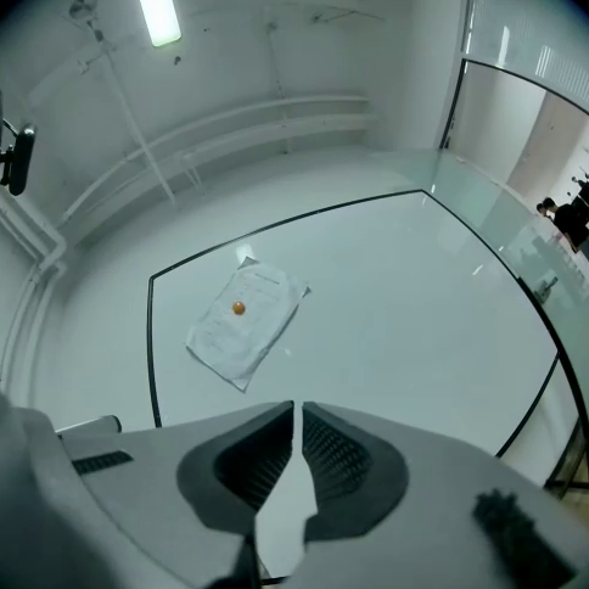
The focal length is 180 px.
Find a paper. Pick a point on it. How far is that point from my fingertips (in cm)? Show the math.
Where the fingertips would meet: at (286, 396), depth ~ 10.7 cm
Paper: at (246, 321), depth ~ 42.3 cm
Ahead = object depth - fingertip depth = 42.3 - 10.7 = 31.6 cm
Right of the fingertips ~ -11.5 cm
Down from the fingertips ~ -2.5 cm
Distance = sqrt(ahead**2 + right**2 + down**2) = sqrt(31.6**2 + (-11.5)**2 + (-2.5)**2) = 33.7 cm
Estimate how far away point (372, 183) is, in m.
1.277
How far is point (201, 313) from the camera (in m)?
0.443
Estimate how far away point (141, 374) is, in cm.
38.1
